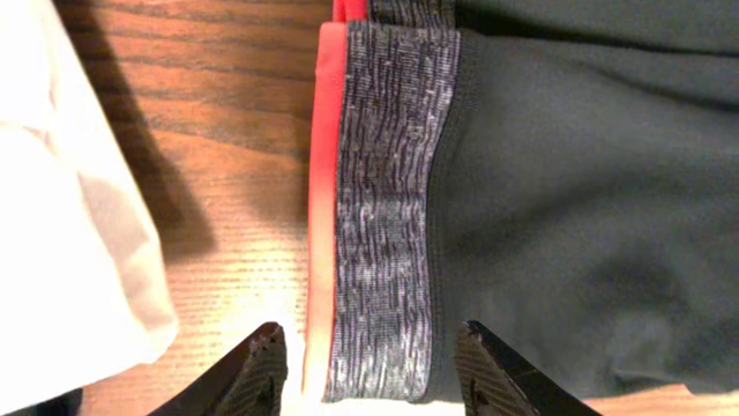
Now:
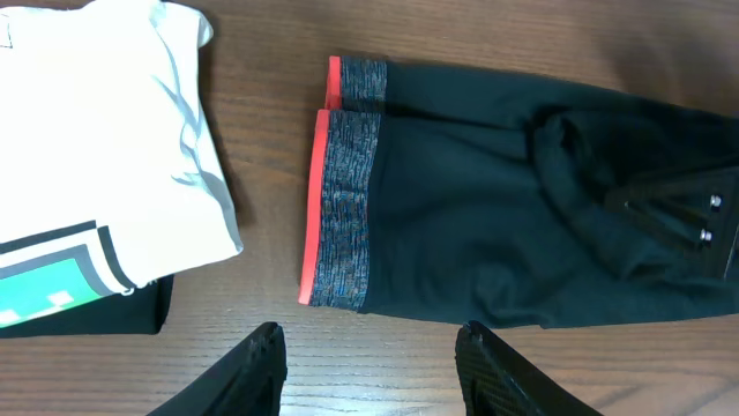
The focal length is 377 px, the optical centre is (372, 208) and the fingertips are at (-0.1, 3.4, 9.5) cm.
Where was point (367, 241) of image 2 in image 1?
[428, 299]
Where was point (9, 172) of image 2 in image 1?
out of view
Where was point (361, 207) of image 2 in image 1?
[415, 228]
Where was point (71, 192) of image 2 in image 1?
out of view
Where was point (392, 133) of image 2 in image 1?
[479, 72]
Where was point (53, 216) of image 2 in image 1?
out of view
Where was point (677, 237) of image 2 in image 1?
out of view
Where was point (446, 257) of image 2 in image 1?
[562, 303]
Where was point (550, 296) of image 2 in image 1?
[722, 354]
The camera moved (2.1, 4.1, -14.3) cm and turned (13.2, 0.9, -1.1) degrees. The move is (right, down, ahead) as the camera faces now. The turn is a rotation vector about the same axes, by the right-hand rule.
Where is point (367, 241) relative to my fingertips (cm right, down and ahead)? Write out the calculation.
Match in image 1: (428, 299)
Lens distortion: small
With the camera's turn undone = (428, 299) rotated by (-13.2, -0.9, 1.1) degrees = (424, 399)
Shift in y = 399 - 241 = 158 px
Pixels from centre = 399 - 208 = 191 px
Depth = (focal length * move down - pixels from centre * move ahead) / shift = (377 * 4.1 - 191 * (-14.3)) / 158 = (1545.7 - (-2731.3)) / 158 = 4277 / 158 = 27.1 cm
Right of the camera = (x - centre x) * depth / focal length = (367 - 372) * 27.1 / 377 = -0.4 cm
Down from the camera = (y - centre y) * depth / focal length = (241 - 208) * 27.1 / 377 = 2.4 cm
From the fingertips = (right, down, depth) - fingertips = (-0.4, 2.4, 27.1) - (-0.1, 3.4, 9.5) = (-0.3, -1.0, 17.6) cm
If I closed now, would that point be between the fingertips? no
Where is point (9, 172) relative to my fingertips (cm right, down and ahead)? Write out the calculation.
Match in image 1: out of view, so can't triangulate
Depth by eye ~ 20.8 cm
Right of the camera ~ -20.3 cm
Down from the camera ~ -2.0 cm
From the fingertips = (right, down, depth) - fingertips = (-20.3, -2.0, 20.8) - (-0.1, 3.4, 9.5) = (-20.2, -5.4, 11.3) cm
If I closed now, would that point be between the fingertips? no
